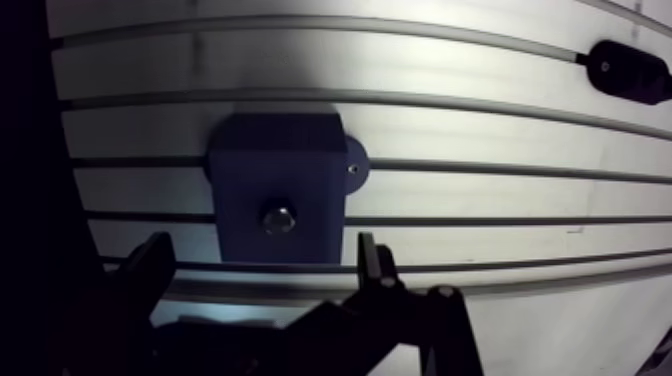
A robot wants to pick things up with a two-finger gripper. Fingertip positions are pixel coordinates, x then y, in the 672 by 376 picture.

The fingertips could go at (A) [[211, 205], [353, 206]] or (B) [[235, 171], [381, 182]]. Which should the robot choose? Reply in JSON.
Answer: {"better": "A", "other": "finger_hits_object"}

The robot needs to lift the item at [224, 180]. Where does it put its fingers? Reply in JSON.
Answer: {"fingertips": [[210, 191], [354, 194]]}

